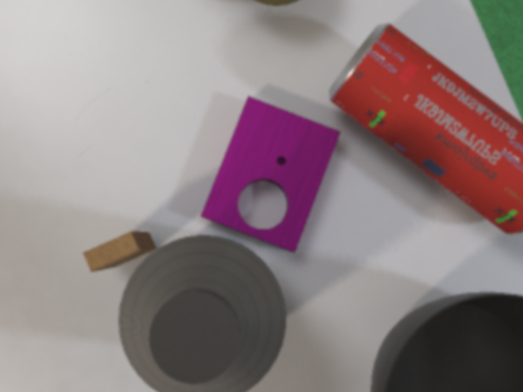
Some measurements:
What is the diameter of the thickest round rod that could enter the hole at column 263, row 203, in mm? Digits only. 29
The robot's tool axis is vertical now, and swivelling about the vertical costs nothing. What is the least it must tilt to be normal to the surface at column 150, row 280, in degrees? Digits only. 53
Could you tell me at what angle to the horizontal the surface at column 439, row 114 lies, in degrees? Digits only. 14
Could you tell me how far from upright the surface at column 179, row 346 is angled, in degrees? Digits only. 90
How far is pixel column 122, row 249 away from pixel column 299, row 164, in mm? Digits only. 113
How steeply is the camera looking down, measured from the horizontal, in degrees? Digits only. 85
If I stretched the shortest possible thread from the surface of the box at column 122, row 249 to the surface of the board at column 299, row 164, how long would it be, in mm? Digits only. 32
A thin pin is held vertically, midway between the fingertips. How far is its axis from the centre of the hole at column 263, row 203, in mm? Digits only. 56
